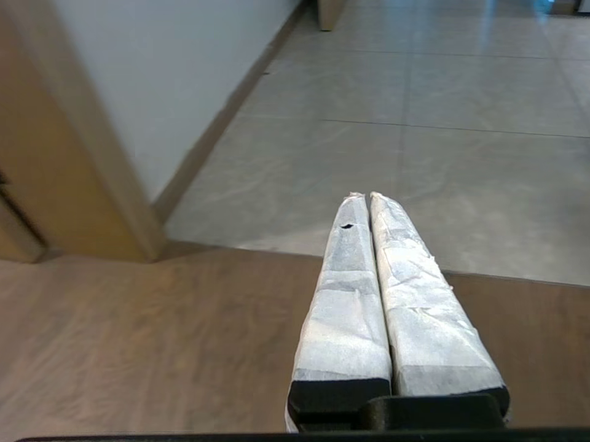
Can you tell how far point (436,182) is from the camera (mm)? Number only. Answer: 1105
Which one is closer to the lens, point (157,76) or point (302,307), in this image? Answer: point (302,307)
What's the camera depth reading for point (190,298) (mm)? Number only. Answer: 908
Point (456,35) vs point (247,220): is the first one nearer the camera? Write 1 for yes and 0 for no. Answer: 0
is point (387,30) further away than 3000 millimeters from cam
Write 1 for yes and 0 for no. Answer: 0
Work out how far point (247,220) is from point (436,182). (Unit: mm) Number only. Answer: 535
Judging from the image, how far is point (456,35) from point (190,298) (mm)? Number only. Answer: 1724
